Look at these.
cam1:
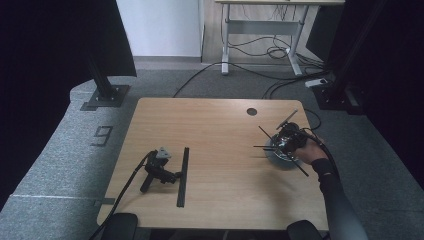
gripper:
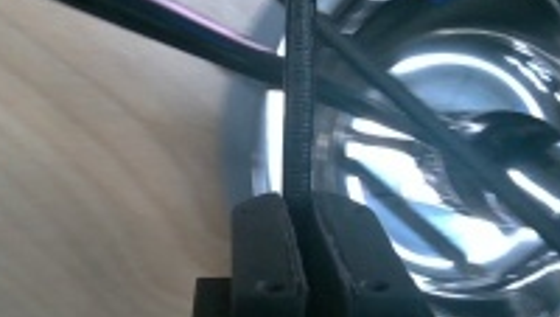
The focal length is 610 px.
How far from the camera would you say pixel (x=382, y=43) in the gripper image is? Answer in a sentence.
Its depth is about 192mm.
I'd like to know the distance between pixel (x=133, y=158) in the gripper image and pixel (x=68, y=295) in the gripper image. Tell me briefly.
Approximately 50mm.
